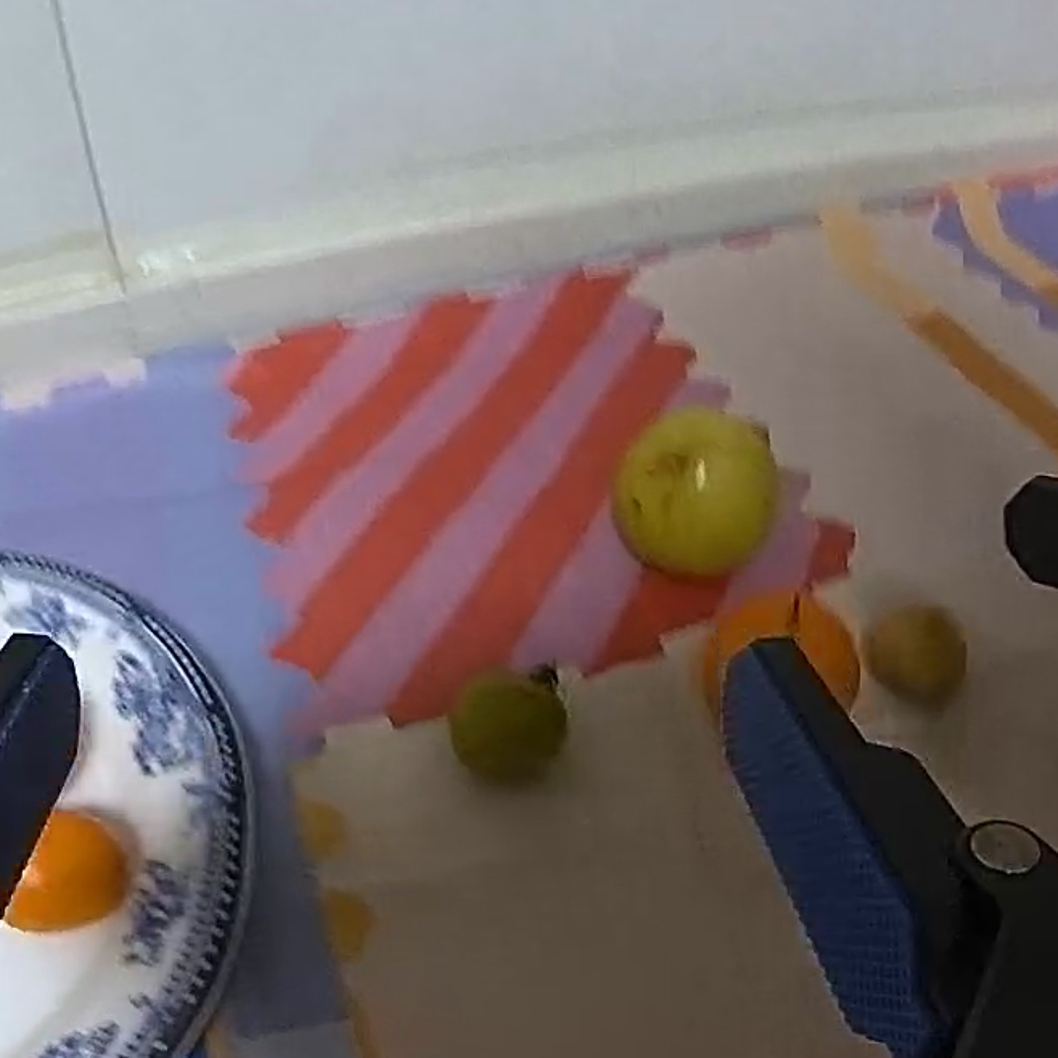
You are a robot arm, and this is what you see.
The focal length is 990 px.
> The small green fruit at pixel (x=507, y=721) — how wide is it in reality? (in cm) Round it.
3
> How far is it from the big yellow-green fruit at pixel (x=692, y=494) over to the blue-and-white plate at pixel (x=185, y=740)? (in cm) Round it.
15
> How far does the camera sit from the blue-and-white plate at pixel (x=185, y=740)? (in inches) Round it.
9
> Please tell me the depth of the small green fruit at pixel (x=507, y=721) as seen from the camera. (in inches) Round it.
9
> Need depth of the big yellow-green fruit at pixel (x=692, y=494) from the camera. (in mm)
261
